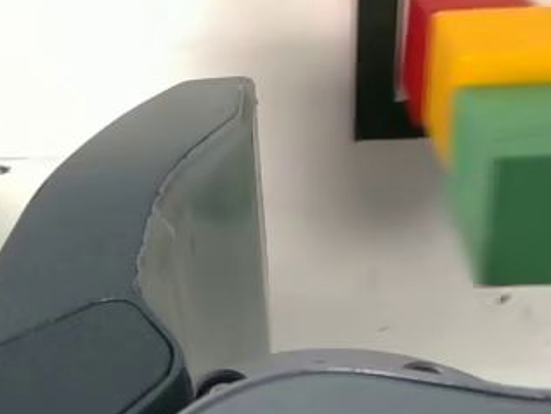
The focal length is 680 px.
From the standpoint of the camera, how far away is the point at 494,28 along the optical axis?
0.667 ft

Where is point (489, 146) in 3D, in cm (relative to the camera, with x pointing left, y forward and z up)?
(-5.2, 16.6, 1.5)

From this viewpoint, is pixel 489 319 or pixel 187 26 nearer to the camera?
pixel 187 26

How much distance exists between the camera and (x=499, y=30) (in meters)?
0.202

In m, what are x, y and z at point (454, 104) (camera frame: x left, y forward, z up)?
(-0.051, 0.195, 0.030)

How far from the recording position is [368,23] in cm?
26.1

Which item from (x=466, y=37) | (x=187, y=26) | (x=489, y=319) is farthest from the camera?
(x=489, y=319)

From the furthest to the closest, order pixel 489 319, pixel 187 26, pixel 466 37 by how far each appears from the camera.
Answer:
pixel 489 319 → pixel 187 26 → pixel 466 37

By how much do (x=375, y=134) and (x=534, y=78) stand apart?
104 mm

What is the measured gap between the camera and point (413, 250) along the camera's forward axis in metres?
0.324

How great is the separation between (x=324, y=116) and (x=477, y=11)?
8.5 centimetres

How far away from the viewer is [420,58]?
0.242 metres

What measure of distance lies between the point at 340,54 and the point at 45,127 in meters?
0.129

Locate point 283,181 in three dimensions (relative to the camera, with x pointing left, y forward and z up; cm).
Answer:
(-0.3, 30.2, 1.2)

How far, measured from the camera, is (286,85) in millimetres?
276

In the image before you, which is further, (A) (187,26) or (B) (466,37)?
(A) (187,26)

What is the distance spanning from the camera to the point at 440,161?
29.7cm

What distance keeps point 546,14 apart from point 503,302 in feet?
0.565

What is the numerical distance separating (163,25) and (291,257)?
12.6 cm

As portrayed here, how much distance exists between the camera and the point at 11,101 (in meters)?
0.278

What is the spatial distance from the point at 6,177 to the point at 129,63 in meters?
0.082

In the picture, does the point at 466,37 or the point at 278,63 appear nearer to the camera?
the point at 466,37

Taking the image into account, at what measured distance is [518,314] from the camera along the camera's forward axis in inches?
13.67
